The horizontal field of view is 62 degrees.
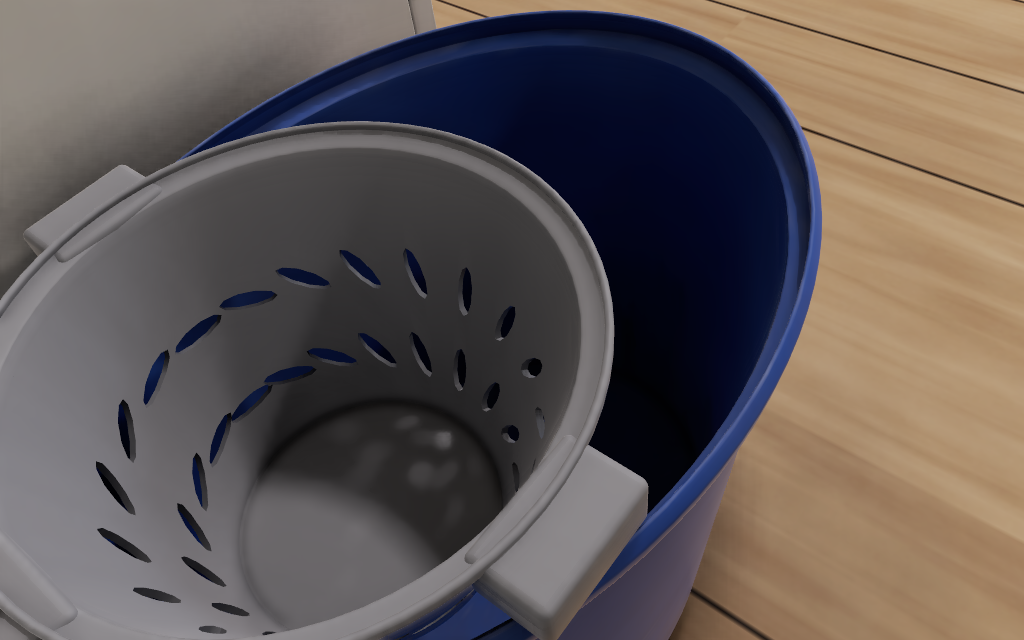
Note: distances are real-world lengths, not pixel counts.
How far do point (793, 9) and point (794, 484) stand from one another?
546mm

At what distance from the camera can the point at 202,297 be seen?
36.9 cm

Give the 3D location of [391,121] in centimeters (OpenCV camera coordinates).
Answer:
(-6.3, -10.4, 45.1)

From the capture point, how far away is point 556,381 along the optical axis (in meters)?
0.308

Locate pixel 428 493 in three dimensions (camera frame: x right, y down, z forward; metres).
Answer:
(-0.038, 0.080, 0.393)

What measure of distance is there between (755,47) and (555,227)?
0.622 meters

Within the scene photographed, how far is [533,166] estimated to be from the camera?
495mm

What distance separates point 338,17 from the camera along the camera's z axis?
465mm

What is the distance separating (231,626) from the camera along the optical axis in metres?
0.311

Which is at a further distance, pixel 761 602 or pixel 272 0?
pixel 761 602

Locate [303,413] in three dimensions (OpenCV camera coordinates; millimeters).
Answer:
(-102, 46, 419)

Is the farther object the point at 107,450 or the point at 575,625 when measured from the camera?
the point at 107,450

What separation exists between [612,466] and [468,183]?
143 millimetres

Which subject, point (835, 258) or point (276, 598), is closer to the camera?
point (276, 598)

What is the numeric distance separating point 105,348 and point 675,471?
0.355 meters

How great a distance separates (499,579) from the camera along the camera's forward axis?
22.8cm

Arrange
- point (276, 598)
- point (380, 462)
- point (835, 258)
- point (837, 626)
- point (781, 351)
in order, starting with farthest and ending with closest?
point (835, 258)
point (837, 626)
point (380, 462)
point (276, 598)
point (781, 351)

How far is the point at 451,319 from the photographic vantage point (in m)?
0.385

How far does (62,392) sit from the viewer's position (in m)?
0.319

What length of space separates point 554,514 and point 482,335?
0.147 metres

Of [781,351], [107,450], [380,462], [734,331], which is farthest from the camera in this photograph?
[734,331]

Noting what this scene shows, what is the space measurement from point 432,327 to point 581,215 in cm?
16.1

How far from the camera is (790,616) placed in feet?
1.626
